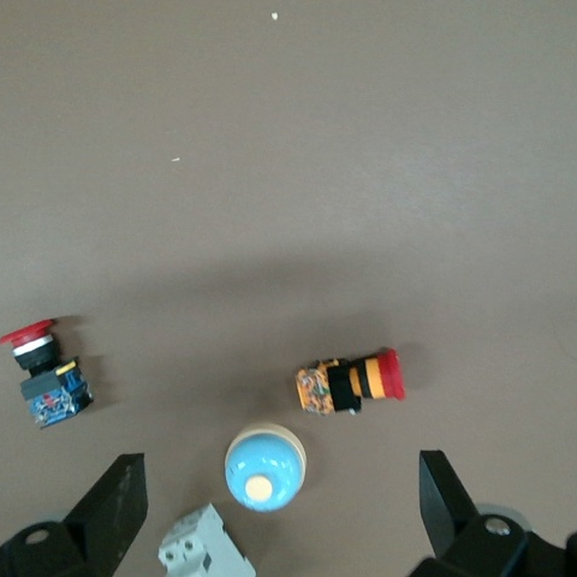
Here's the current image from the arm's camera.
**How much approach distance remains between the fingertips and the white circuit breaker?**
16.7 centimeters

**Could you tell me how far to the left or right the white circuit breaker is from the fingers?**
left by 7.5 centimeters

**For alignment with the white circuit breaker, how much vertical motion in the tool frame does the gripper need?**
down by 15.6 centimeters

